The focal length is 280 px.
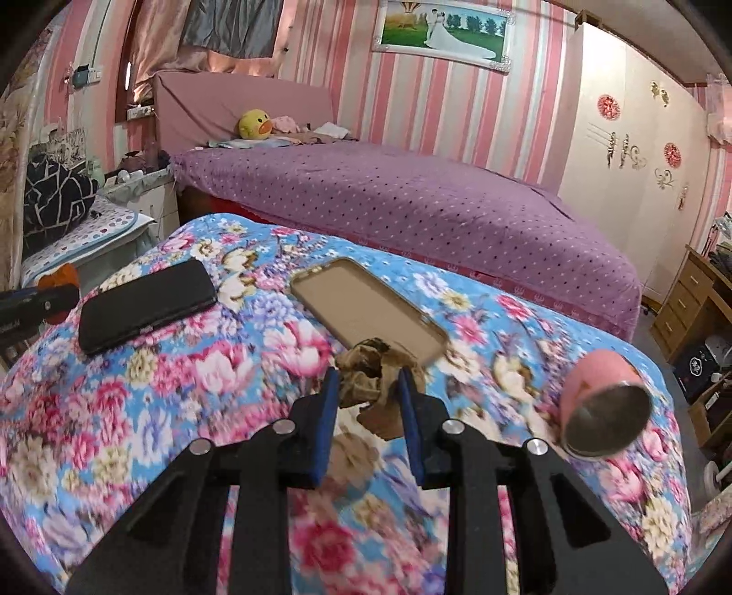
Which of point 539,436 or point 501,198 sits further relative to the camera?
point 501,198

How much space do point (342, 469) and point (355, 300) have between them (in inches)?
5.94

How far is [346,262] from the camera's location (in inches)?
11.56

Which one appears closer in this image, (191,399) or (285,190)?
(191,399)

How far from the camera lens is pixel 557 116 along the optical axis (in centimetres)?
169.9

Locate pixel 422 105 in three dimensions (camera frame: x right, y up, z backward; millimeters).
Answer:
(524, 1836, -2150)

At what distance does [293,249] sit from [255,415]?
208 millimetres

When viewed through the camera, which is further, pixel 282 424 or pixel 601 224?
pixel 601 224

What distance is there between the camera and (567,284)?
0.70 m

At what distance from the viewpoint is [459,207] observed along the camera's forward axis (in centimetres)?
76.9

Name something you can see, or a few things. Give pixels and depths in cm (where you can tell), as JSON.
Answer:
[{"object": "peel", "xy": [62, 275]}, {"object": "floral cloth", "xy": [151, 412], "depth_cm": 13.9}]

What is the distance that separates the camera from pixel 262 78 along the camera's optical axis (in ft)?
4.84

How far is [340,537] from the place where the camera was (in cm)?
10.6

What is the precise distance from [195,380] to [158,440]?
5.5 centimetres

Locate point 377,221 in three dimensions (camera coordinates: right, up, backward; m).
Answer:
(0.032, 0.242, -0.841)

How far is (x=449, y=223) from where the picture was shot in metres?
0.77

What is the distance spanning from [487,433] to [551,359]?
0.369ft

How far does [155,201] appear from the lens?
38.32 inches
